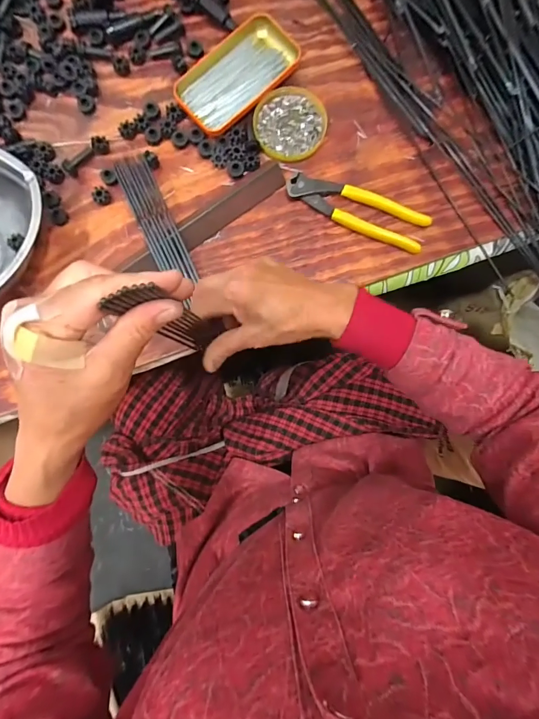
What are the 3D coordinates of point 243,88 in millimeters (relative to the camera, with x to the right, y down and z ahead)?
(-31, -323, 451)

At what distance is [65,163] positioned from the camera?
43.3 centimetres

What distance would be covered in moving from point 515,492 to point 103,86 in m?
0.592

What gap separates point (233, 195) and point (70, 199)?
0.190 m

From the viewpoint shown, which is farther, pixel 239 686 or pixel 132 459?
pixel 132 459

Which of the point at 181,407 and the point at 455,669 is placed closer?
the point at 455,669

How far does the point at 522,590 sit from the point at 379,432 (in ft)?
1.158

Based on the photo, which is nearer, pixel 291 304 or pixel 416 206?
pixel 291 304

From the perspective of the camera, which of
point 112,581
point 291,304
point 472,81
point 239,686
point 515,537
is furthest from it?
point 112,581

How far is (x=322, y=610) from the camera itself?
0.230 metres

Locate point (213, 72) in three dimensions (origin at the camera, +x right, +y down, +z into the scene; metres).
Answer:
(-0.067, -0.342, 0.452)

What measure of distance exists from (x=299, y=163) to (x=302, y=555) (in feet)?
1.350

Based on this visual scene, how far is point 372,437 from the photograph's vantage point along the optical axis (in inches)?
21.06

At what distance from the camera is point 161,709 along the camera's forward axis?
202mm

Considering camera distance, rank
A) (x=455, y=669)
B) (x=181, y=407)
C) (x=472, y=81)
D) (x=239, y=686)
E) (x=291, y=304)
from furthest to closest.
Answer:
(x=181, y=407) → (x=472, y=81) → (x=291, y=304) → (x=239, y=686) → (x=455, y=669)

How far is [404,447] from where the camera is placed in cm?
53.9

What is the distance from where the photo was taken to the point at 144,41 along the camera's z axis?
1.490 feet

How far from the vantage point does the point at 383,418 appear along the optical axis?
0.544m

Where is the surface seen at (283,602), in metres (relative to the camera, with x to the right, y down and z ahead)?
(0.009, 0.161, 0.251)

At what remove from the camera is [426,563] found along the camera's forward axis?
219 millimetres

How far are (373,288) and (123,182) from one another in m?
0.309

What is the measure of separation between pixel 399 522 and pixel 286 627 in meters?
0.100

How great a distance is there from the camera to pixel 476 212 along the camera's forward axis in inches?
17.44
